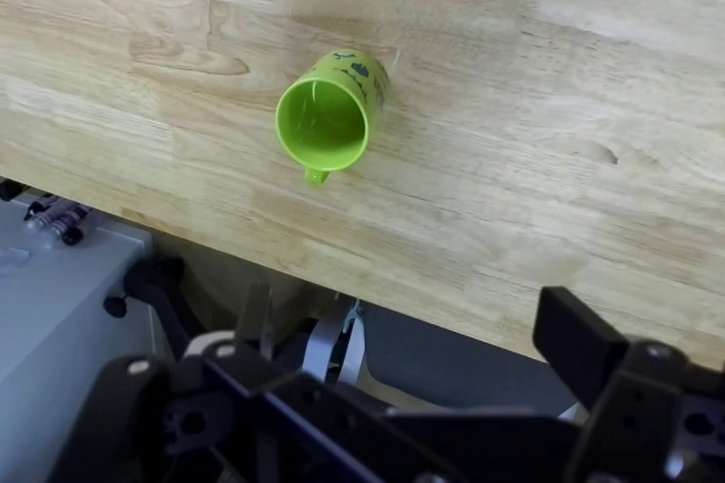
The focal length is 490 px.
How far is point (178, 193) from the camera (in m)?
0.65
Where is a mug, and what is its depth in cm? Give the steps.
Position in the image: (323, 127)
Edges: (288, 154), (384, 68)
Apparent span = √((384 − 288)² + (154 − 68)²) = 129 px
True span ≈ 12.5 cm
Distance = focal length × true span / apparent span = 490 × 12.5 / 129 = 47.5 cm
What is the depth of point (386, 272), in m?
0.62
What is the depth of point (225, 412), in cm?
11.4
